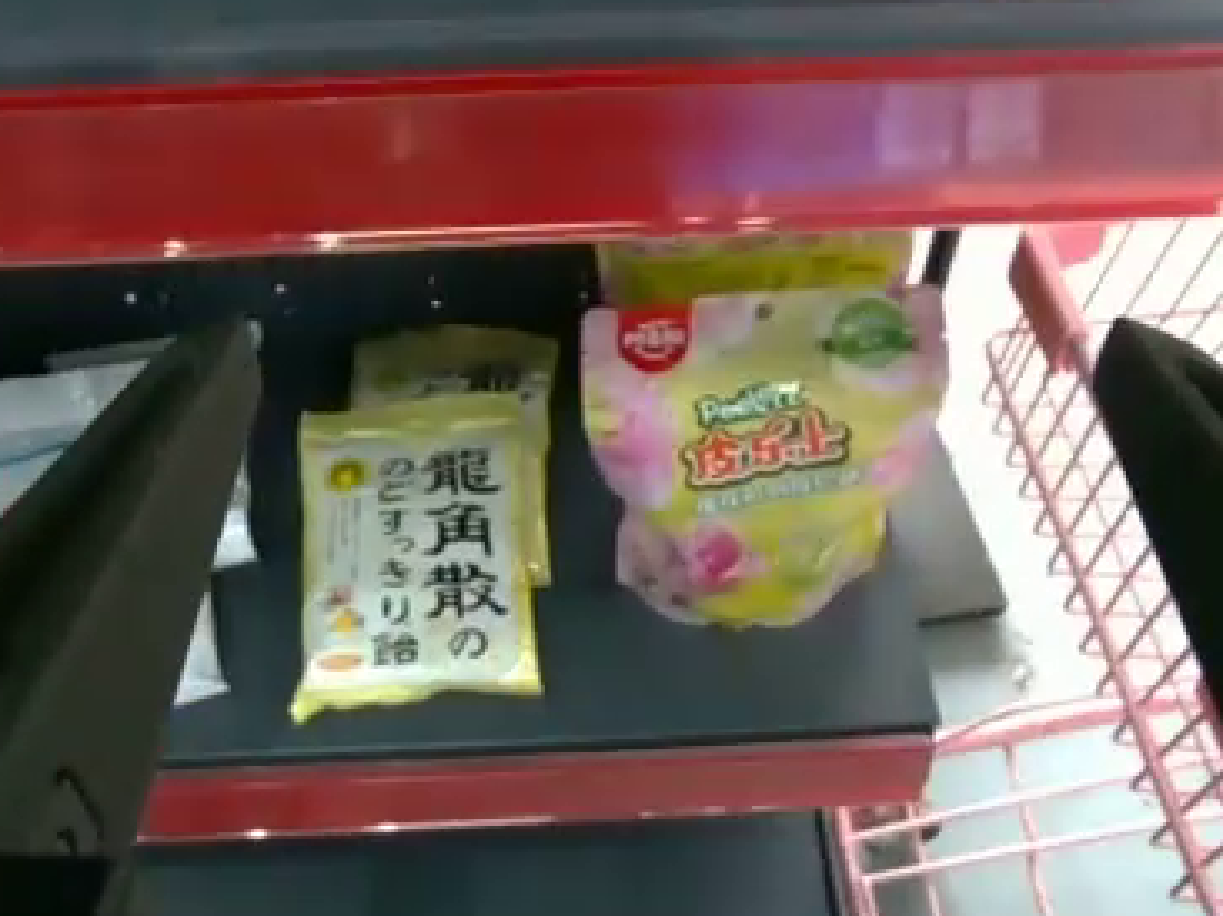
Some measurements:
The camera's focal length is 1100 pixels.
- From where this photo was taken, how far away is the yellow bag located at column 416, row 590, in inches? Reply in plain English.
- In this image, the depth of the yellow bag located at column 416, row 590 is roughly 23 inches.
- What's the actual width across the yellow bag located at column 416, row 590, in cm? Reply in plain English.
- To grasp the yellow bag located at column 416, row 590, the gripper must open about 12 centimeters.
